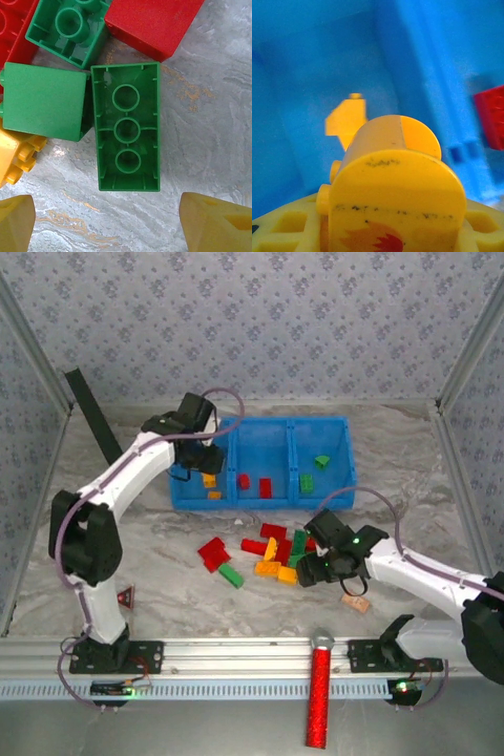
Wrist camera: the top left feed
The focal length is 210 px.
which way to nudge the arm for the square green brick @ (43, 99), left or right
Tell me briefly.
=> From what I can see, left.
From the wrist camera view, how far is the long green brick @ (127, 128) from the fingertips? No need to be exact. Answer in a sentence.
=> The gap is 0.04 meters.
Along the gripper's forward direction, how far do the fingertips have left to the square green brick @ (43, 99)? No need to be exact. Tell me briefly.
=> Approximately 0.02 meters.
